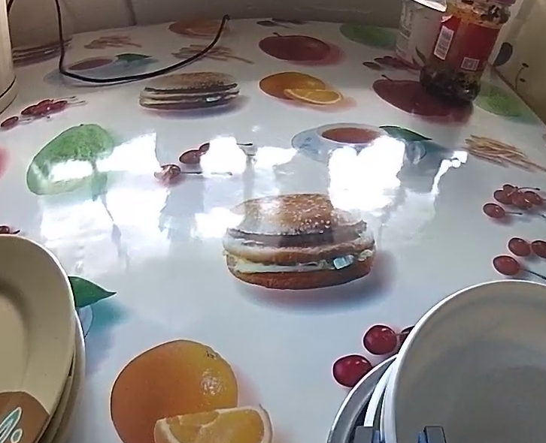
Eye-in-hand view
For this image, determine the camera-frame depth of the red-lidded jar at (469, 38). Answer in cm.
Roughly 40.3 cm

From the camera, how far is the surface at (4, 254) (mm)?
Roughly 229 mm

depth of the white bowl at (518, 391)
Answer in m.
Roughly 0.144 m

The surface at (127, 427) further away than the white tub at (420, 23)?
No

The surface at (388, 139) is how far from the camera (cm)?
Roughly 38.6 cm

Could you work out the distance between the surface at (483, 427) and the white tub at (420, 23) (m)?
Roughly 0.455 m

